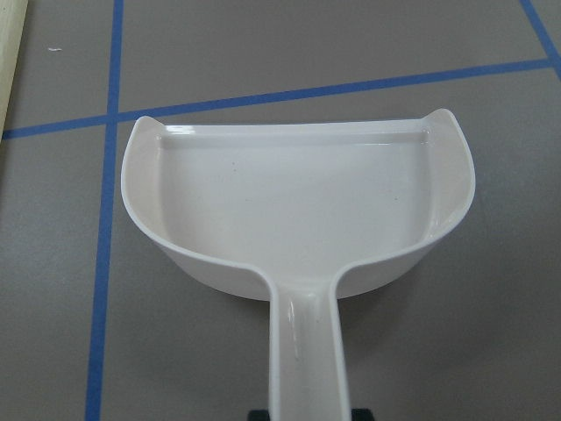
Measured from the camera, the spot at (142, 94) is 14.3 inches away.
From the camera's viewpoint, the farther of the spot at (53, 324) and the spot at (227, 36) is the spot at (227, 36).
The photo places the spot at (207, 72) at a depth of 14.6 inches.
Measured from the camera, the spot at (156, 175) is 11.4 inches away.
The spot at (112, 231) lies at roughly 12.3 inches from the camera.
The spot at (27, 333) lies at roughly 11.2 inches from the camera.
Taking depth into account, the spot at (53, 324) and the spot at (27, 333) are 0.7 inches apart.
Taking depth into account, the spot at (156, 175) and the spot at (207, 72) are 5.2 inches apart.
